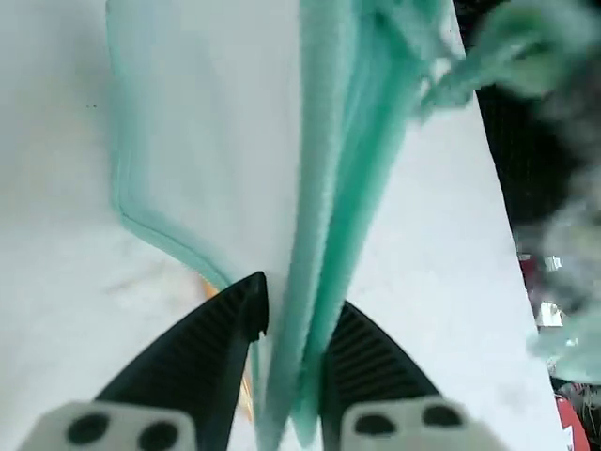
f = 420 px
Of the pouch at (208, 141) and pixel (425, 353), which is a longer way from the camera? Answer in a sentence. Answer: The more distant is pixel (425, 353).
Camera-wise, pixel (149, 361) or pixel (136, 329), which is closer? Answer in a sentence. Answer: Pixel (149, 361) is nearer the lens.
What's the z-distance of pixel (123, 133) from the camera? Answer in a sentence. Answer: I'd estimate 25.0cm.
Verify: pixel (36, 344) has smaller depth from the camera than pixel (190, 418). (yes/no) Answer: No.
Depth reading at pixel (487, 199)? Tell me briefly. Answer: Depth: 42.2cm.
